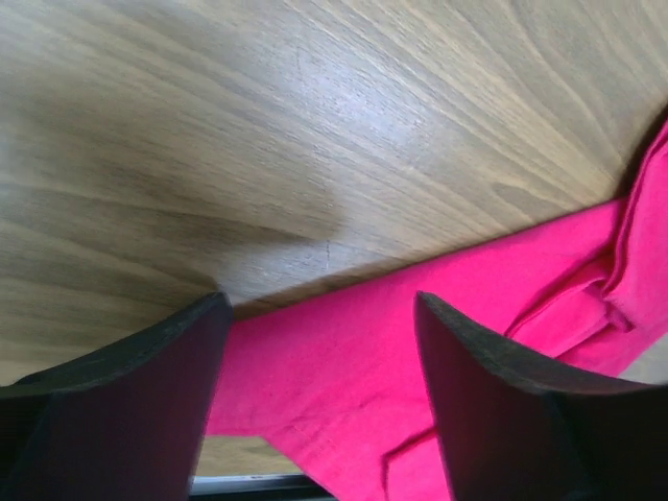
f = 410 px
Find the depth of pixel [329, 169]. 14.8 centimeters.
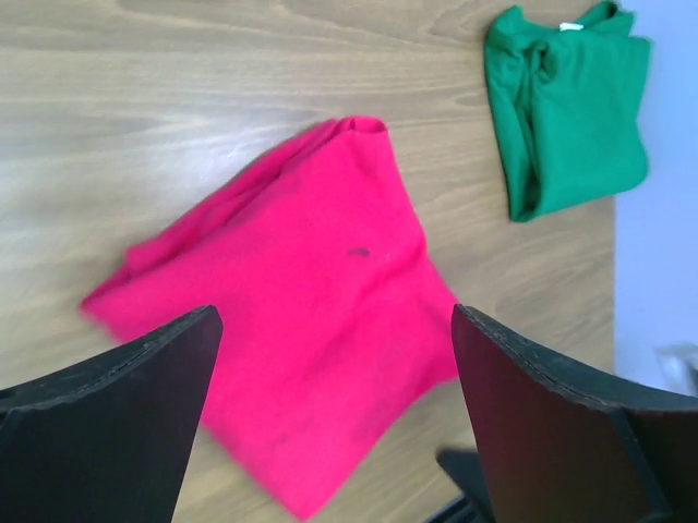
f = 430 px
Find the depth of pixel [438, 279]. 35.9 centimeters.
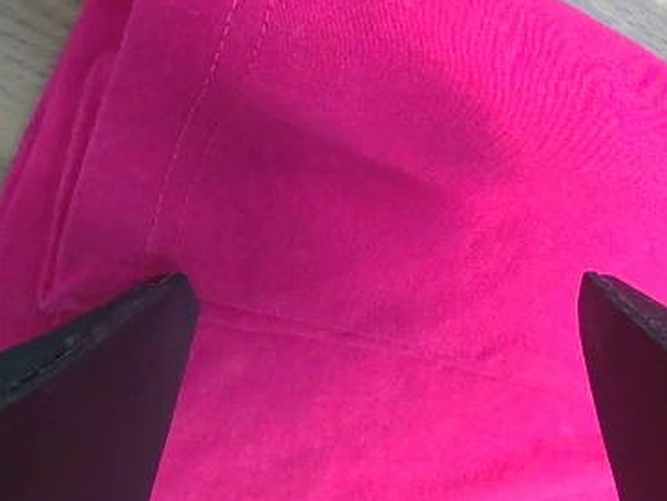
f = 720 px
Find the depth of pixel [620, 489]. 12.2 centimeters.
